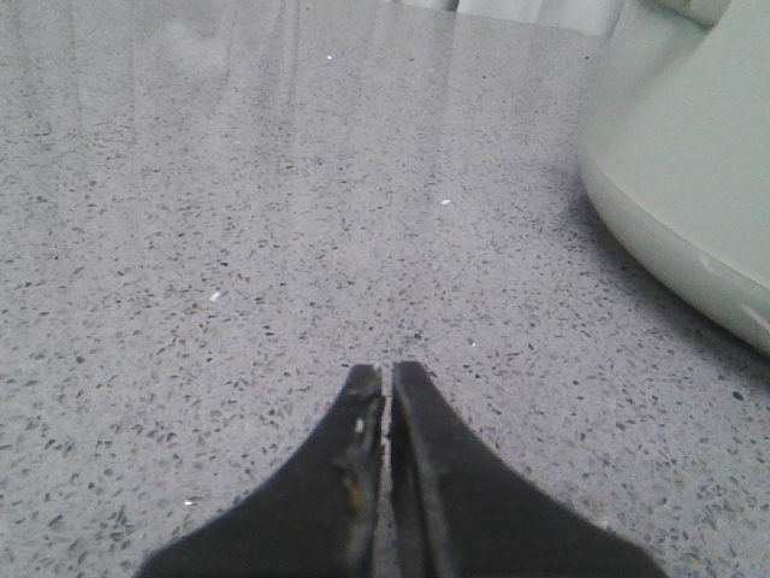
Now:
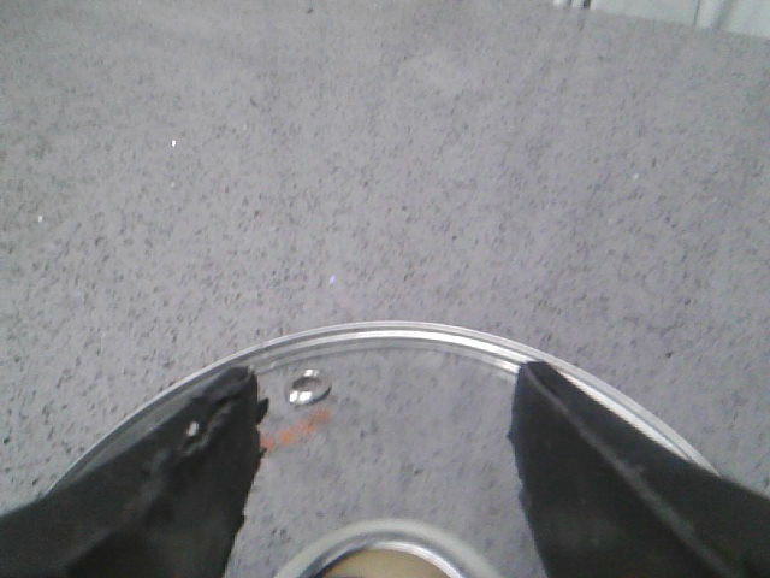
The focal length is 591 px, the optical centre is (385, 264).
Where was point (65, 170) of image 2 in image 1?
out of view
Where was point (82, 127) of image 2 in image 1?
out of view
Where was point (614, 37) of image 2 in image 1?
out of view
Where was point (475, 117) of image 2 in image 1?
[215, 18]
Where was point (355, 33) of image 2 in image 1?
out of view
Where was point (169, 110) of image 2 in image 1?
out of view
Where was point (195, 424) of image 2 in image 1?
on the gripper
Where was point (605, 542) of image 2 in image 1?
on the gripper
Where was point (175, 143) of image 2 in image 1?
out of view
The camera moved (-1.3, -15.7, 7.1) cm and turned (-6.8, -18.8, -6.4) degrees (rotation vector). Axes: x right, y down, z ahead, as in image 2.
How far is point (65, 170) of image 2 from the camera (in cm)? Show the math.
In image 1: out of view, so can't triangulate
Depth ≈ 34.2 cm
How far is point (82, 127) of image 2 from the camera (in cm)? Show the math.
In image 1: out of view, so can't triangulate
Depth ≈ 37.6 cm
